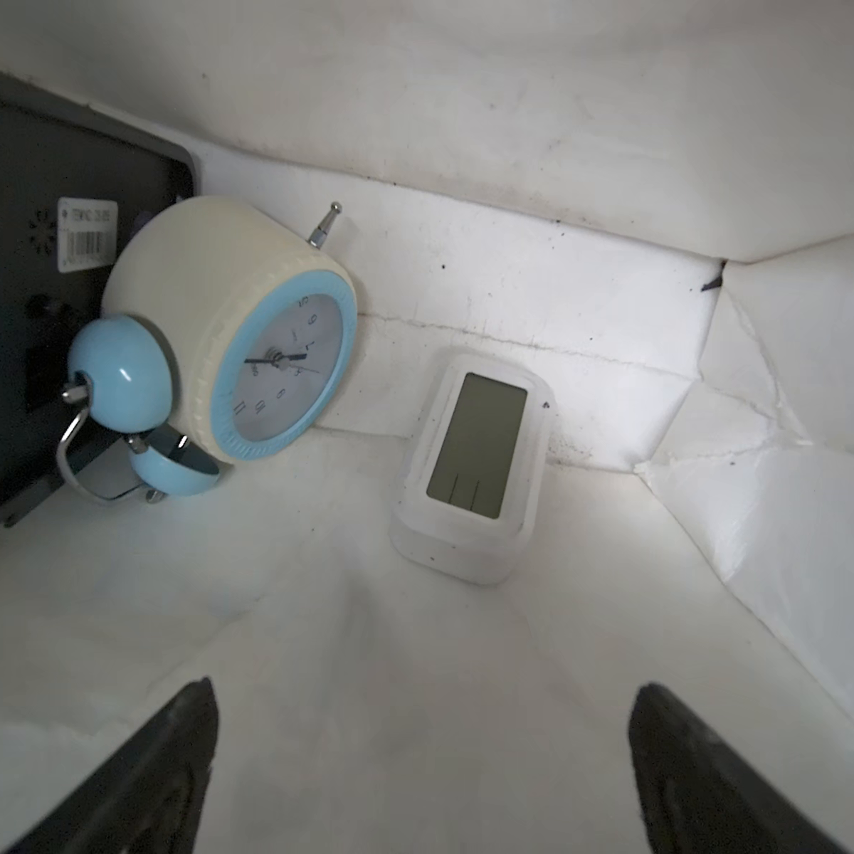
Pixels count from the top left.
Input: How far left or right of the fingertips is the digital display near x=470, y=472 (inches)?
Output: 0.7 inches right
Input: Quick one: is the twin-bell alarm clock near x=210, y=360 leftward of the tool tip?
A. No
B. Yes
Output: B.
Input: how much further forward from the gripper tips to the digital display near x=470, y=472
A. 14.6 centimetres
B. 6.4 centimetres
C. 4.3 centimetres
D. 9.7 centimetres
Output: D.
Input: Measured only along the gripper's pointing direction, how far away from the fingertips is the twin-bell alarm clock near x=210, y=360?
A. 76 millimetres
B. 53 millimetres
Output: A.
